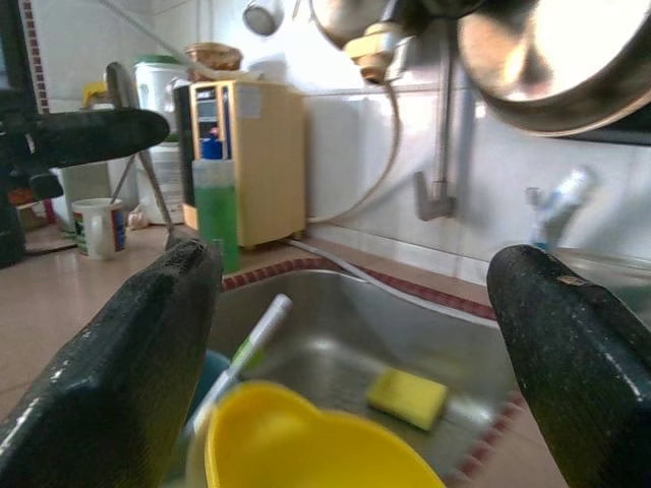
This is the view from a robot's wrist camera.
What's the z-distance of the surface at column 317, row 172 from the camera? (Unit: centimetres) That's 78.0 cm.
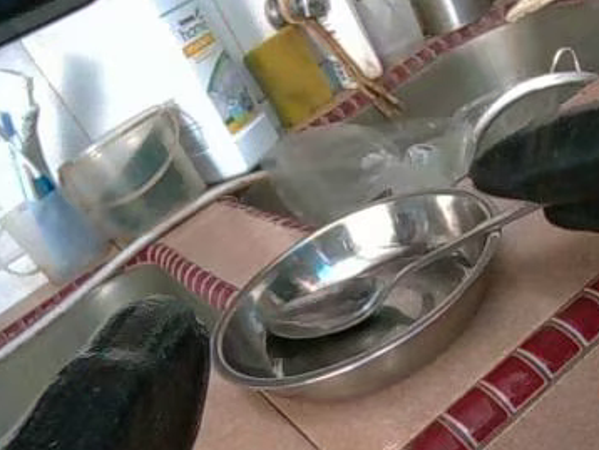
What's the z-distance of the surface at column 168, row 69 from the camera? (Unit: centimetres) That's 65.5 cm.
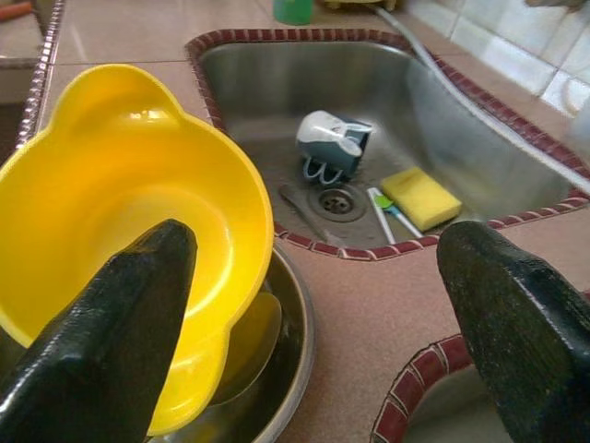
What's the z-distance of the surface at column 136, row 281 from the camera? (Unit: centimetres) That's 6.8 cm.
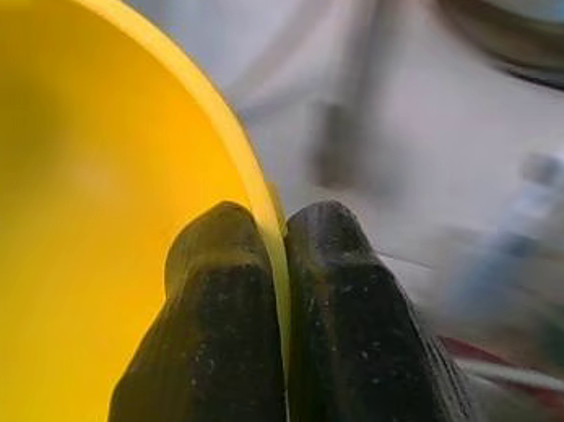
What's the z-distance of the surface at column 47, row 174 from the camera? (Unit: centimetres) That's 13.6 cm.
